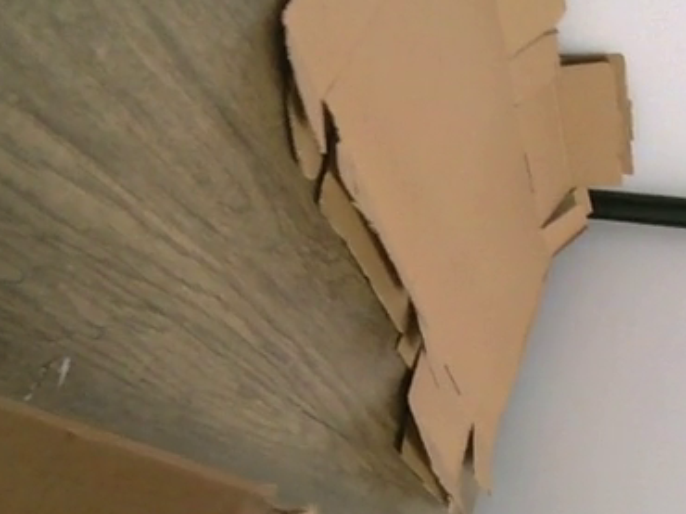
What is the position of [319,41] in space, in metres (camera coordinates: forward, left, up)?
(0.411, 0.012, 0.117)

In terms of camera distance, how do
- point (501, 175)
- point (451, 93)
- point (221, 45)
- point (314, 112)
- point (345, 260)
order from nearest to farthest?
point (221, 45), point (314, 112), point (345, 260), point (451, 93), point (501, 175)

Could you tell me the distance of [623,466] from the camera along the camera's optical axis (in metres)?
0.80

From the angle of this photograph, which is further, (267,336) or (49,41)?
(267,336)

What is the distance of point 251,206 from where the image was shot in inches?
15.06

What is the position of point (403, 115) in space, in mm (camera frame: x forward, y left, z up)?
(509, -42, 96)

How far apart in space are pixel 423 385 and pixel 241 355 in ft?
0.78

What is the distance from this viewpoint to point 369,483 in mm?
547

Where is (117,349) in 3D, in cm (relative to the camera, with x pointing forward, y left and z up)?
(31.3, 9.7, -4.0)

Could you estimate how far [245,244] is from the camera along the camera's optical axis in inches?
15.07

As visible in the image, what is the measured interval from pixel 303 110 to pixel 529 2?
334 mm

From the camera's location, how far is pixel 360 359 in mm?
507

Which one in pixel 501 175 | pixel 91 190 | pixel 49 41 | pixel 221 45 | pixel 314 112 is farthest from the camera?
pixel 501 175

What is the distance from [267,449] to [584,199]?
0.60 m

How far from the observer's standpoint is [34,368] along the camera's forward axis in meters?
0.28

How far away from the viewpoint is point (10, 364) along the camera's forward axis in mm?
268

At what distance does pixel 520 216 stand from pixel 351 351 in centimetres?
34.9

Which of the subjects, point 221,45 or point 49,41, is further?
point 221,45

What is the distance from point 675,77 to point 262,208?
0.52m

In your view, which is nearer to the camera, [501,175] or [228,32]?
[228,32]

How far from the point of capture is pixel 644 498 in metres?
0.77

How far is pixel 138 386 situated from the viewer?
0.33 meters

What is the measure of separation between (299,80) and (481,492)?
0.62 metres
